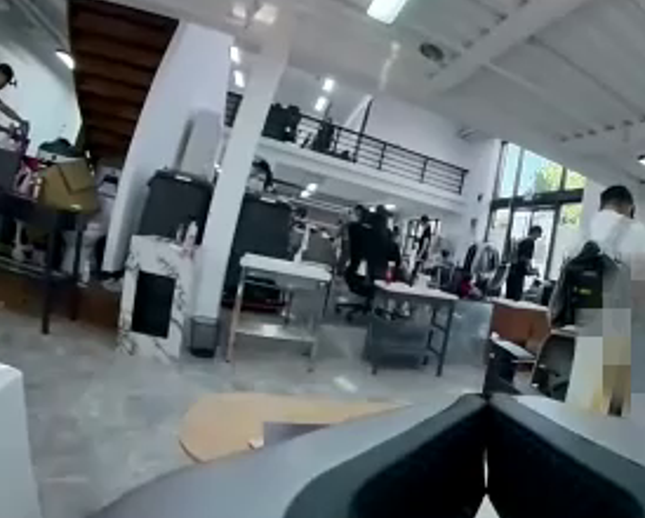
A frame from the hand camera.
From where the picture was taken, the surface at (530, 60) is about 228 cm away.
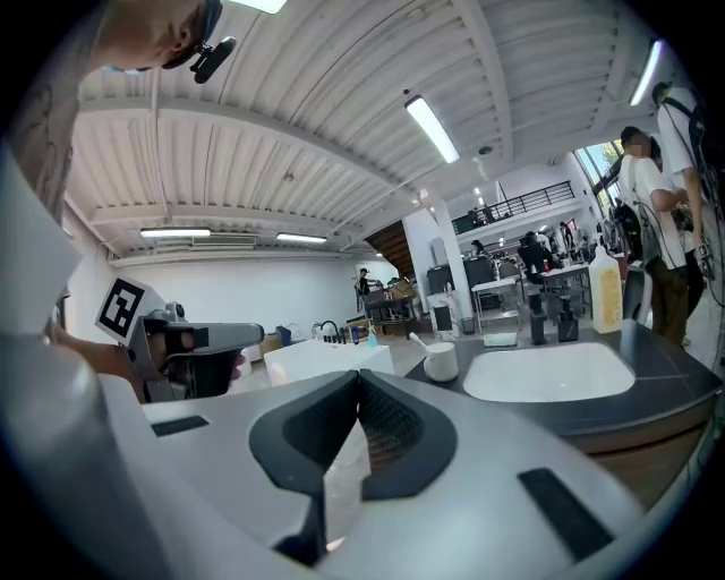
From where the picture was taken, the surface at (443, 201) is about 303 cm away.
